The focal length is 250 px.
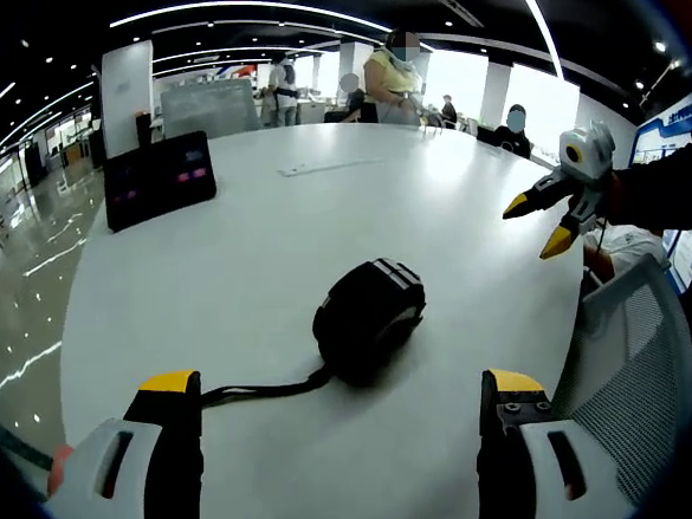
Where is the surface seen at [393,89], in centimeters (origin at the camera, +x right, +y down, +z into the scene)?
(30.6, -112.5, 135.8)

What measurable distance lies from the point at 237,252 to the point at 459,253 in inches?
12.30

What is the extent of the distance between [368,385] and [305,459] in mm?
79

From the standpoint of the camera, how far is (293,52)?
5066 millimetres

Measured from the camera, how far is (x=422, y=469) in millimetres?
128

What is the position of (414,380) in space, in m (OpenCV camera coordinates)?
(0.058, 0.103, 0.190)

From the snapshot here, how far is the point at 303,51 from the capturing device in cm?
508.6

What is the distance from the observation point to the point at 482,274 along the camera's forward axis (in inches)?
12.27

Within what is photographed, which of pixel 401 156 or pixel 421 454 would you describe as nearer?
pixel 421 454

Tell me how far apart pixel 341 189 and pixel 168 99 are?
96.2 centimetres

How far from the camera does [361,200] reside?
448mm

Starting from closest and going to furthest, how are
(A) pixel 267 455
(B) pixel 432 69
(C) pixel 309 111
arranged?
(A) pixel 267 455
(C) pixel 309 111
(B) pixel 432 69

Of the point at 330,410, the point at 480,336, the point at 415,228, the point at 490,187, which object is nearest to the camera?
the point at 330,410

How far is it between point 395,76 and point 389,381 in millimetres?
1753

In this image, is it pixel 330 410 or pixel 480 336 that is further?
pixel 480 336

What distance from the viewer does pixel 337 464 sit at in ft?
0.433

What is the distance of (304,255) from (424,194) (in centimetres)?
32.4

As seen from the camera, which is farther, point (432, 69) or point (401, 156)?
point (432, 69)

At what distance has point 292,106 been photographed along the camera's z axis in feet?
7.925

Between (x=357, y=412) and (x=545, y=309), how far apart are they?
11.71 inches

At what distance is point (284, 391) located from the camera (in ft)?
0.559

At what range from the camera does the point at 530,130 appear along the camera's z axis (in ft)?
11.591

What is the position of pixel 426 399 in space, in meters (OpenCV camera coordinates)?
(0.066, 0.115, 0.176)
